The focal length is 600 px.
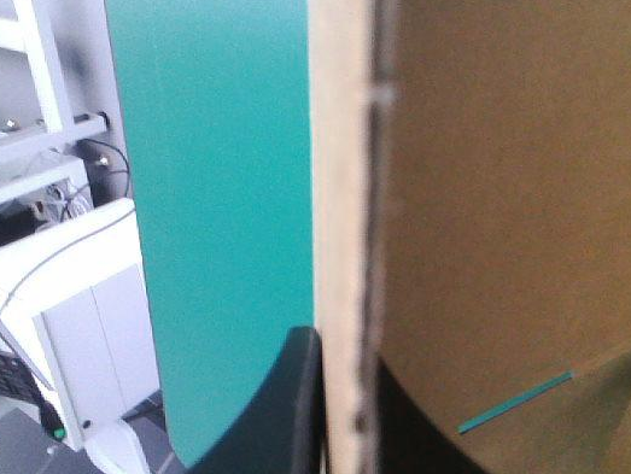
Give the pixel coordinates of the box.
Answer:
[523,170]

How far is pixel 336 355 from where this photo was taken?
104mm

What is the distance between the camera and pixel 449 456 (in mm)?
74

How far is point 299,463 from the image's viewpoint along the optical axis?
73 millimetres

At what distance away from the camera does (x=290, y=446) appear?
7.7 centimetres

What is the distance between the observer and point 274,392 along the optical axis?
91 mm

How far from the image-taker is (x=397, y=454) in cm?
7.4

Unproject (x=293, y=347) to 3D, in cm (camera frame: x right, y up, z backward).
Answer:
(-0.4, -1.9, -10.6)

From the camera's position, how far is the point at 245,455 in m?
0.075

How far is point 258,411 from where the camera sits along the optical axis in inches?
3.38

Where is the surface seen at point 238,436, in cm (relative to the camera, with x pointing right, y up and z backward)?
(-1.0, -2.6, -8.0)
